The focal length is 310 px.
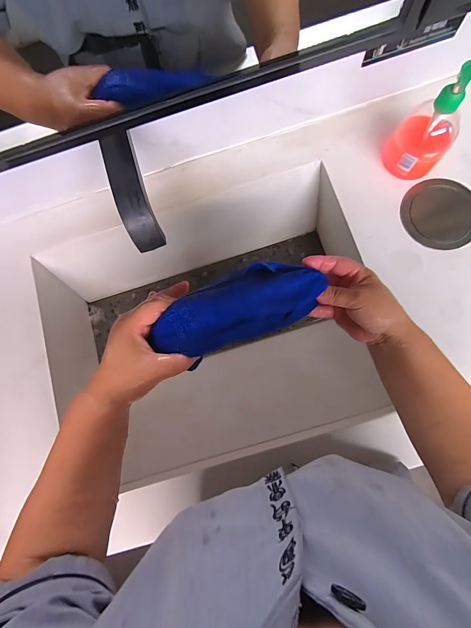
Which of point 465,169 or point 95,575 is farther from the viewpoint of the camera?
point 465,169

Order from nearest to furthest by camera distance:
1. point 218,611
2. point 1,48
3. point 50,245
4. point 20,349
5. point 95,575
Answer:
point 218,611
point 95,575
point 1,48
point 20,349
point 50,245

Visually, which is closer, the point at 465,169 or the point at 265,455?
the point at 265,455

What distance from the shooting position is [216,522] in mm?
254

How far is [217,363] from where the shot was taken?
1.993 feet

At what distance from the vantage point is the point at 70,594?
238mm

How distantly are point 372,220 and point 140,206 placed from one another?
1.239 feet

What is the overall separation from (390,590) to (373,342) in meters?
0.23

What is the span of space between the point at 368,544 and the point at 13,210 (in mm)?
767

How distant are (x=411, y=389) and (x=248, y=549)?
22.6 cm

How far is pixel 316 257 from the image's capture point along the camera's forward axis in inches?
14.11

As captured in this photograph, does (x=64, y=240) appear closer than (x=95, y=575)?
No

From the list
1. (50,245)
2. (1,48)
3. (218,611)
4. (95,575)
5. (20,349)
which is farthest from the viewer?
(50,245)

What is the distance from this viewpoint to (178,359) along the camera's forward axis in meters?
0.28

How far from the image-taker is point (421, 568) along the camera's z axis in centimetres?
17.5

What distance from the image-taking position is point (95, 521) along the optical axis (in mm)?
292

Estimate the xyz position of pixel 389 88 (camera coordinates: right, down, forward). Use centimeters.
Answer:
(26.6, -39.0, 53.0)

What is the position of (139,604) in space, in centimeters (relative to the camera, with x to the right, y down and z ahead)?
(-6.9, 20.9, 22.0)

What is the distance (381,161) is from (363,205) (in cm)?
9.1

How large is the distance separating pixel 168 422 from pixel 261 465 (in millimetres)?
180

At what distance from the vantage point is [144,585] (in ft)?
0.78

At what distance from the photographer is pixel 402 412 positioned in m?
0.34

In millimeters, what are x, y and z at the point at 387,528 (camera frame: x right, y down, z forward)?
(101, 144, 205)
